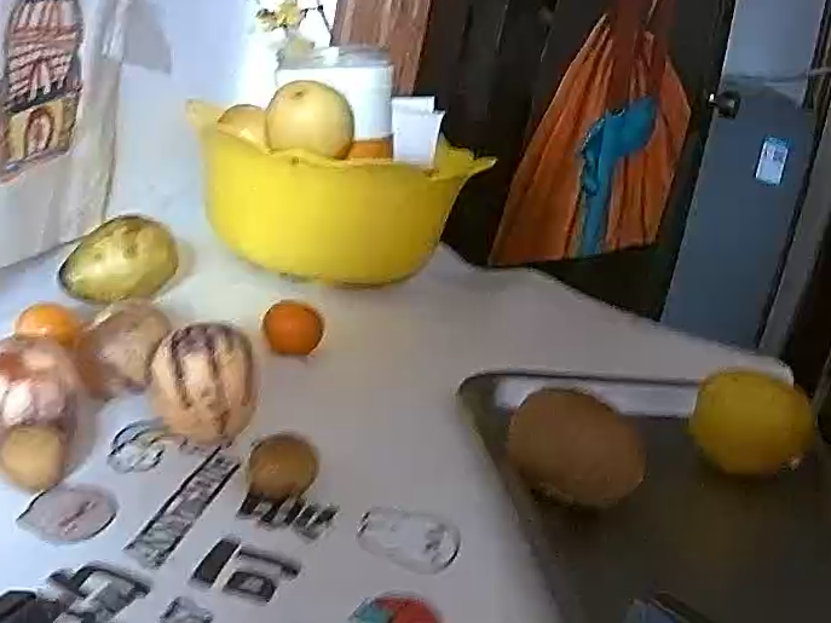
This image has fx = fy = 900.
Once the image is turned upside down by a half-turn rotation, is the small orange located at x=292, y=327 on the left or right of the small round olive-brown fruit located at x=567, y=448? right
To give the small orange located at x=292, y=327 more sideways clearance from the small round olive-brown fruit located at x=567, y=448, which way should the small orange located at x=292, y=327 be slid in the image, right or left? left
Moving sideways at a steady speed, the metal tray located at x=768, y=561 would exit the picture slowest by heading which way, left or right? left
